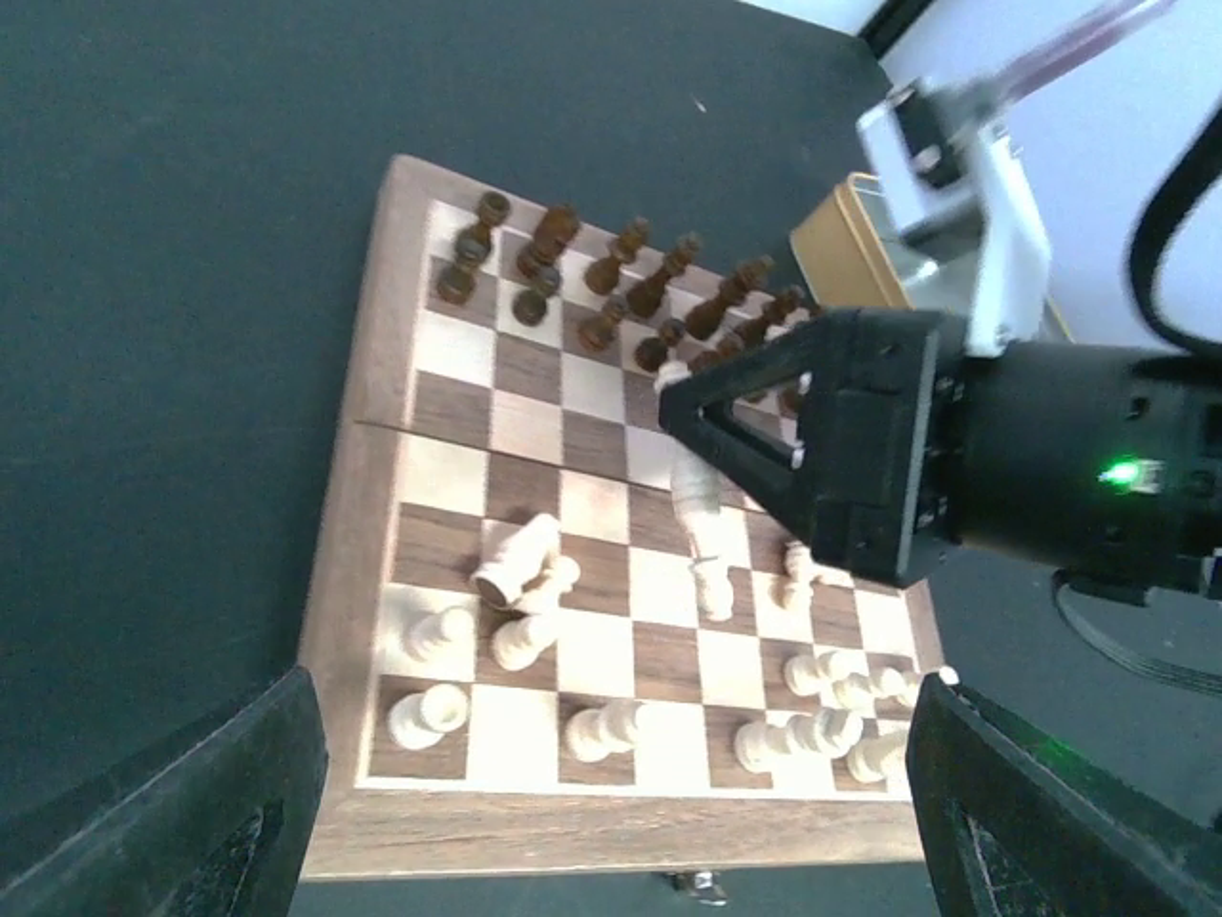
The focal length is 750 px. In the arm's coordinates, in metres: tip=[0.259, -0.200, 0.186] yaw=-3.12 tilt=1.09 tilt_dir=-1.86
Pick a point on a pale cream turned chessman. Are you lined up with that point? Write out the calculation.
Pale cream turned chessman: pixel (422, 717)
Spot straight below the gripper: (344, 830)
Gap right in the image: about 0.010 m
Gap up in the image: about 0.027 m
Image right, in the arm's axes = (cos(yaw), sin(yaw)) = (cos(-3.12), sin(-3.12)) = (-1.000, -0.022)
Image up, in the arm's axes = (-sin(yaw), cos(yaw)) = (0.022, -1.000)
Move = gap right * image right + gap up * image up = 0.010 * (-1.000, -0.022) + 0.027 * (0.022, -1.000) = (-0.009, -0.027) m
Target = tip + move = (0.259, -0.200) + (-0.009, -0.027) = (0.250, -0.227) m
Length of the move = sqrt((-0.009)^2 + (-0.027)^2) = 0.028 m
Lined up (within 0.02 m)? 0.028 >= 0.02, so no
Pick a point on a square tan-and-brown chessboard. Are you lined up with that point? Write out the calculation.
Square tan-and-brown chessboard: pixel (485, 421)
Spot straight below the gripper: (344, 830)
Gap right in the image: about 0.025 m
Gap up in the image: about 0.146 m
Image right, in the arm's axes = (cos(yaw), sin(yaw)) = (cos(-3.12), sin(-3.12)) = (-1.000, -0.022)
Image up, in the arm's axes = (-sin(yaw), cos(yaw)) = (0.022, -1.000)
Move = gap right * image right + gap up * image up = 0.025 * (-1.000, -0.022) + 0.146 * (0.022, -1.000) = (-0.022, -0.147) m
Target = tip + move = (0.259, -0.200) + (-0.022, -0.147) = (0.237, -0.347) m
Length of the move = sqrt((-0.022)^2 + (-0.147)^2) = 0.149 m
Lined up (within 0.02 m)? 0.149 >= 0.02, so no
